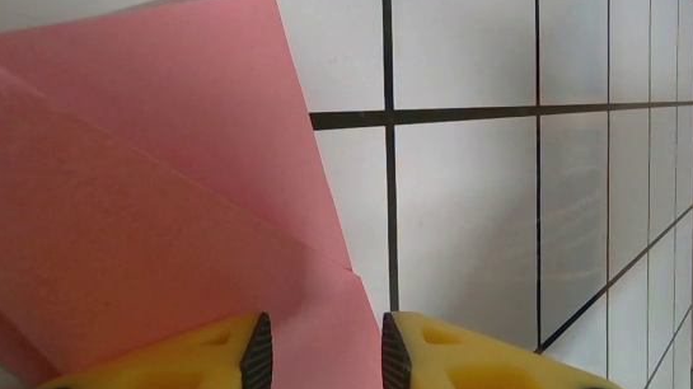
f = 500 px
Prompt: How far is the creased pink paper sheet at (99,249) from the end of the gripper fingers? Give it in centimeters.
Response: 4.3 centimeters

